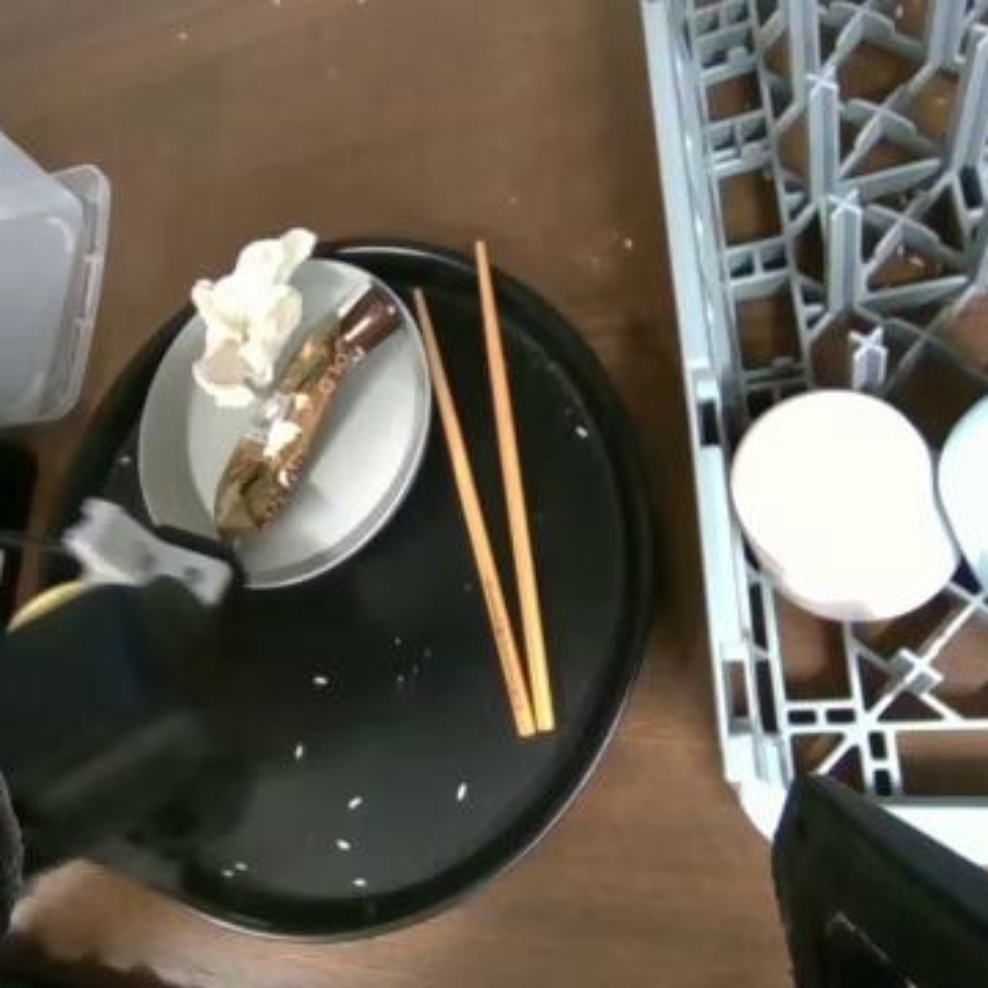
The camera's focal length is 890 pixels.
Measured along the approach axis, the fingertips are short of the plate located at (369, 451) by 0.372 m.
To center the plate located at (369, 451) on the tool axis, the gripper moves 0.010 m left and 0.108 m down.
